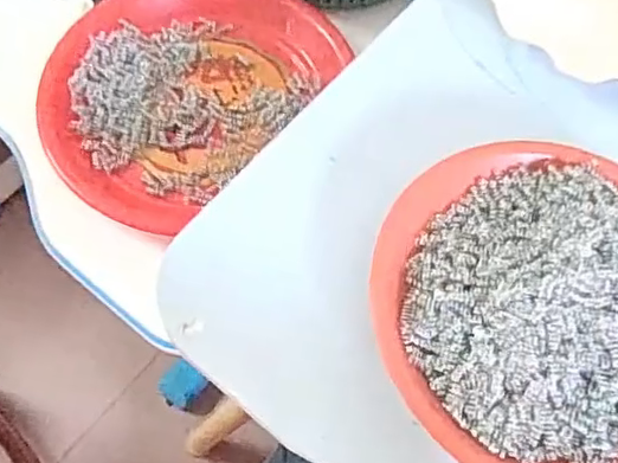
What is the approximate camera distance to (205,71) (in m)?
0.511

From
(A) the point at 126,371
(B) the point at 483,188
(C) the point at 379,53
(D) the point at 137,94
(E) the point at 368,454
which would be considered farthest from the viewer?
(A) the point at 126,371

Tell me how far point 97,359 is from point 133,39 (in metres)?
0.619

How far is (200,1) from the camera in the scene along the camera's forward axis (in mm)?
538

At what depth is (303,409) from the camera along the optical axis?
0.350m

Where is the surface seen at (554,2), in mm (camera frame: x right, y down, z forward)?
(169, -158, 473)

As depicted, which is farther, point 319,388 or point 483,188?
point 483,188

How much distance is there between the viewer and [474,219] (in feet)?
1.274

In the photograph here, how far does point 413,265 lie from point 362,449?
0.099 m

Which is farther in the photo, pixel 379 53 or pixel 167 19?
pixel 167 19

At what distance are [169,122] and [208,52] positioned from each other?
7.2cm

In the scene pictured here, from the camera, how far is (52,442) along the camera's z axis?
3.179 ft

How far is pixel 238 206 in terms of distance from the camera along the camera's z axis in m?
0.388

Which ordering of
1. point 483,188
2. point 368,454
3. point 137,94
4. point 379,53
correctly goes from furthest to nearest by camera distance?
point 137,94 → point 379,53 → point 483,188 → point 368,454

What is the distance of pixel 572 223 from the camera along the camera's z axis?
0.376 metres

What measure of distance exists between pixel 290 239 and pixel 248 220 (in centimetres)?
2.7

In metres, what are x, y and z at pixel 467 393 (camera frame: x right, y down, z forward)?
(0.077, 0.079, 0.339)

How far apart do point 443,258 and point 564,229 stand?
2.64 inches

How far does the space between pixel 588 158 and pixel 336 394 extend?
0.665 feet

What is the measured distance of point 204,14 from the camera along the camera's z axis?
53.5 centimetres

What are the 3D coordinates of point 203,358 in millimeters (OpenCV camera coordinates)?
(-56, 66, 354)

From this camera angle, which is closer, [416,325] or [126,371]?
[416,325]

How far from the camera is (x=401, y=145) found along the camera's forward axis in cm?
42.5
